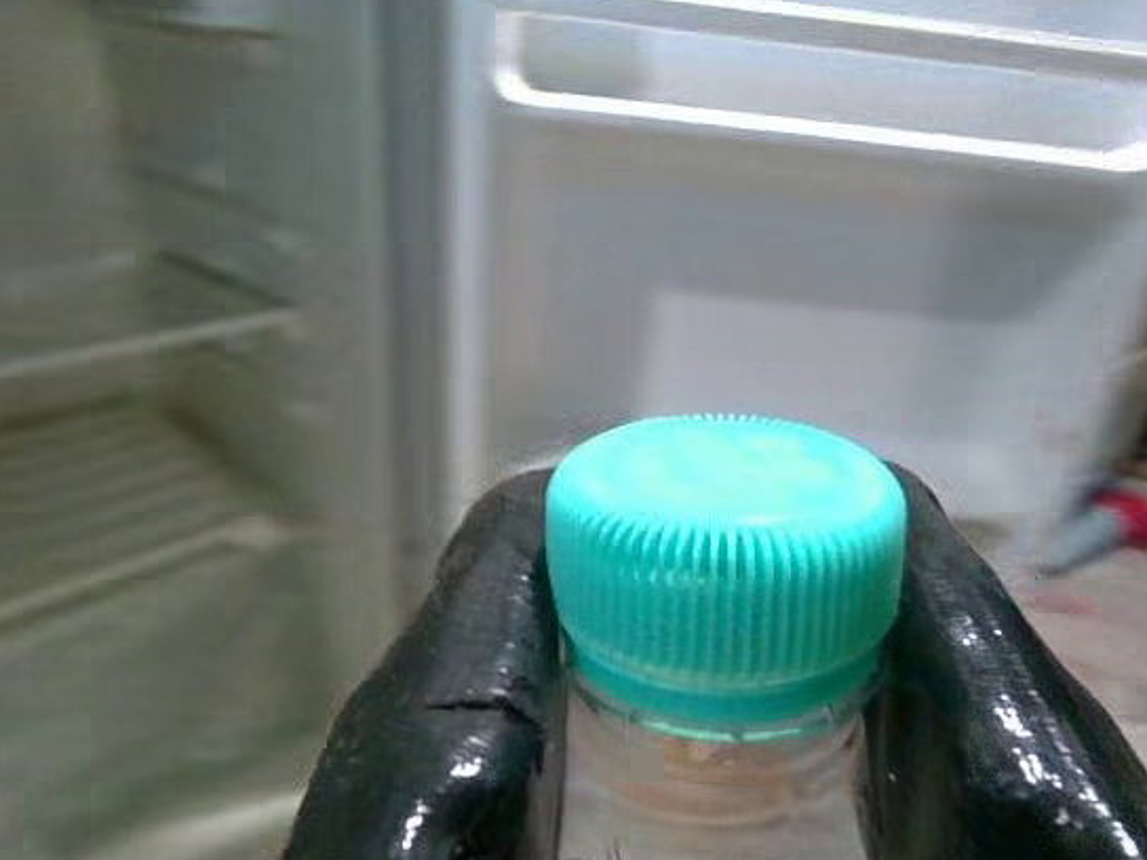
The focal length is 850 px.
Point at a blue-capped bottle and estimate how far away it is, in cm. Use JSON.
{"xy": [726, 546], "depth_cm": 6.2}
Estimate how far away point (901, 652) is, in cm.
6.9
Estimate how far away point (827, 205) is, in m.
0.467
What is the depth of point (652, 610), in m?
0.064
